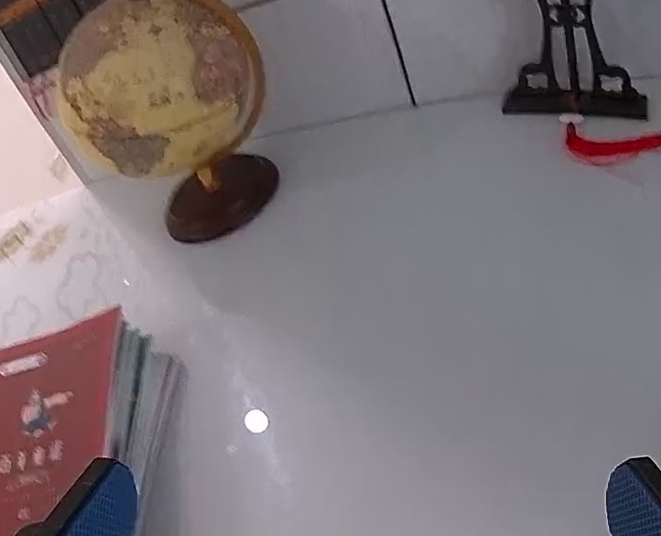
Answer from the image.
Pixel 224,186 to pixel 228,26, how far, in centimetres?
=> ~18.6 cm
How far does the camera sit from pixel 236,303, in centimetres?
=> Maybe 48.5 cm.
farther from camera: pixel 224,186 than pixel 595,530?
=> yes
